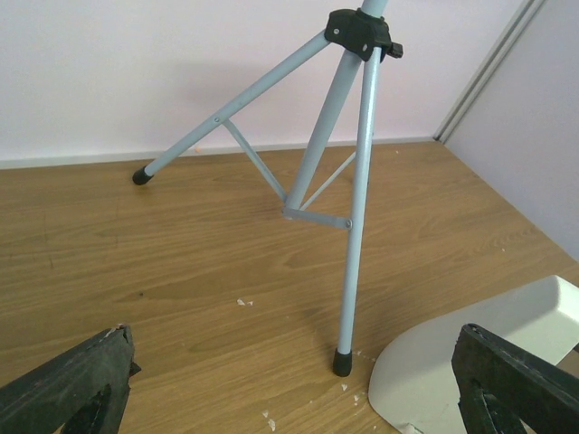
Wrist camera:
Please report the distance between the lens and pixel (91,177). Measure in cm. 45.0 centimeters
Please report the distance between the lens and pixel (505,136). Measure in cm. 77.8 centimeters
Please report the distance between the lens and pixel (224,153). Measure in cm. 57.1 centimeters
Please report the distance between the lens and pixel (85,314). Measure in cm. 33.1 centimeters
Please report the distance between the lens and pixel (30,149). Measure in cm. 44.6 centimeters
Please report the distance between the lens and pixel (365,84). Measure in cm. 30.4 centimeters
